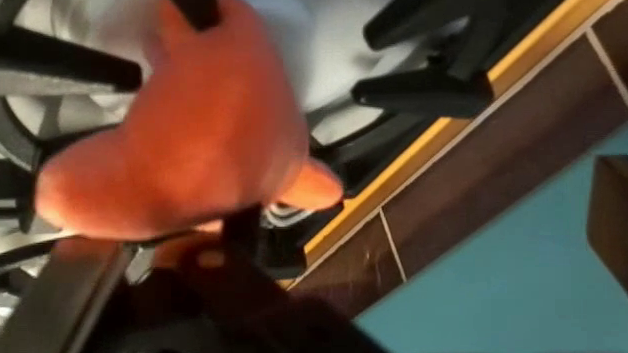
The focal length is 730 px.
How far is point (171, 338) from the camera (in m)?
0.101
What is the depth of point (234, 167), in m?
0.126
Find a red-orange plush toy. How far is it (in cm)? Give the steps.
Position in the image: (201, 156)
Opposite edges: (159, 28), (194, 228)
Span in pixels = √((194 - 159)² + (228 - 28)²) = 203 px
Physical span ≈ 3.6 cm
Distance = focal length × physical span / span in pixels = 730 × 3.6 / 203 = 12.9 cm
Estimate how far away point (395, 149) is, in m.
0.210
